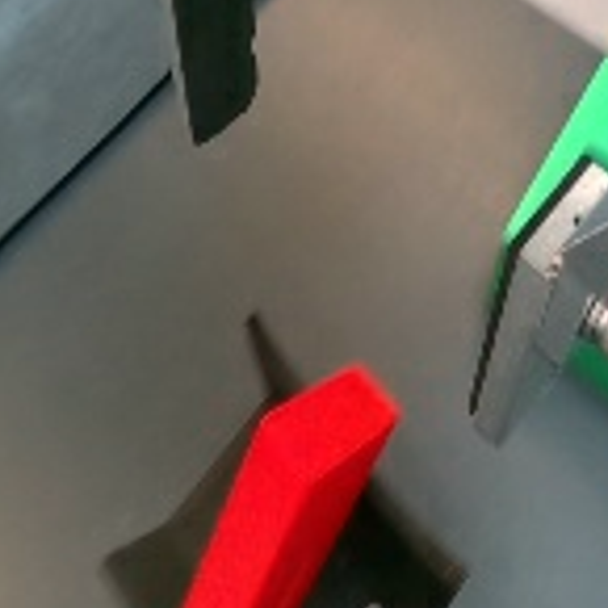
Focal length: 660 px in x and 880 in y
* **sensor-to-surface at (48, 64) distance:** 15 inches
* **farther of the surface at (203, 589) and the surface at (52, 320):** The surface at (52, 320)
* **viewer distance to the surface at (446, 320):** 14 inches
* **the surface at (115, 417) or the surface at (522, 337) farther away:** The surface at (115, 417)
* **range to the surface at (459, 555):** 12 inches
